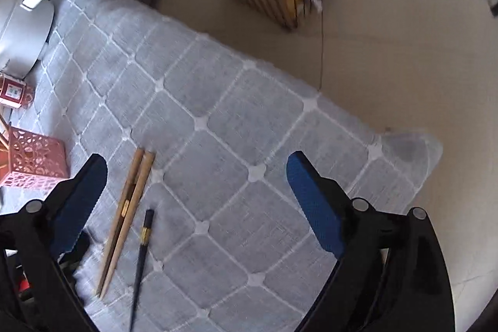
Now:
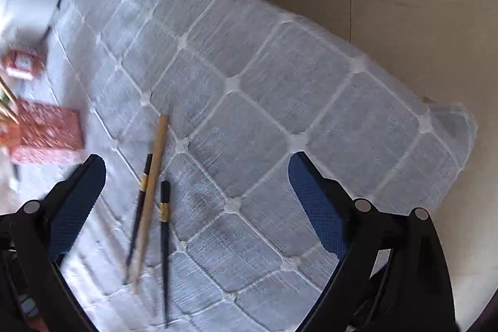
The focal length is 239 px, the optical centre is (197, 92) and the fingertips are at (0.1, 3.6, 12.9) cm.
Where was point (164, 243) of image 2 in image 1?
[139, 265]
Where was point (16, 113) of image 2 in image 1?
[7, 138]
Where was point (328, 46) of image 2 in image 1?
[284, 88]
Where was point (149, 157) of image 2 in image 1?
[129, 186]
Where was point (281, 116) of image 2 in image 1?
[241, 150]
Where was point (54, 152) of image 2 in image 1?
[40, 178]
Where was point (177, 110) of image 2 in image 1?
[153, 145]
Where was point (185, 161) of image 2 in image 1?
[160, 190]
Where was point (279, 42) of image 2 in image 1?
[242, 86]
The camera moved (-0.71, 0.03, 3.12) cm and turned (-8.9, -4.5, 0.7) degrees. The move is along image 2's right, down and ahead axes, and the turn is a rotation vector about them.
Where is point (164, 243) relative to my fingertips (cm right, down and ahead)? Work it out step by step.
Match in image 1: (139, 265)
Lens distortion: too large to triangulate
Depth by eye ≈ 20.2 cm
Right of the camera ≈ -3.3 cm
Down from the camera ≈ 15.1 cm
Offset = (right, down, depth) - fingertips = (-3.3, 15.1, 20.2) - (0.1, 3.6, 12.9) = (-3.4, 11.5, 7.3) cm
If I closed now, would that point be between the fingertips? no
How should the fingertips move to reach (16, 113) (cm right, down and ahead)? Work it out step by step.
Match in image 1: (7, 138)
Lens distortion: too large to triangulate
Depth by eye ≈ 23.3 cm
Right of the camera ≈ -22.3 cm
Down from the camera ≈ 2.6 cm
Offset = (right, down, depth) - fingertips = (-22.3, 2.6, 23.3) - (0.1, 3.6, 12.9) = (-22.4, -1.0, 10.4) cm
If I closed now, would that point be between the fingertips? no
